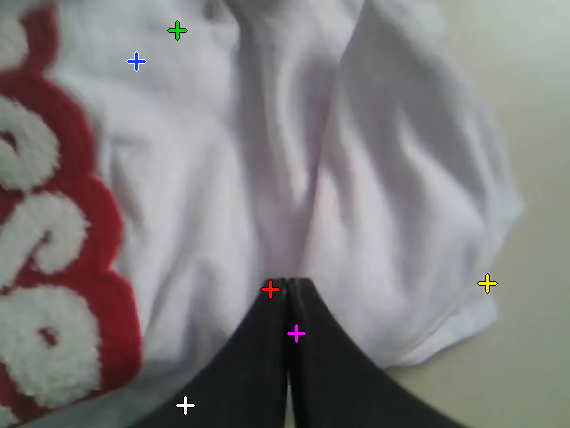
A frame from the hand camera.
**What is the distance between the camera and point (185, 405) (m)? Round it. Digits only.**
0.06

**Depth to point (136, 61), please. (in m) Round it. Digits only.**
0.20

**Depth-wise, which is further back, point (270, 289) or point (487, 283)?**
point (487, 283)

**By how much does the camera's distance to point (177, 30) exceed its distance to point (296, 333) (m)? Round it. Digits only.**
0.11

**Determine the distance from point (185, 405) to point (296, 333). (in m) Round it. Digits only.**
0.03

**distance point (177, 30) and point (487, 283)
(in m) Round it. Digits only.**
0.19

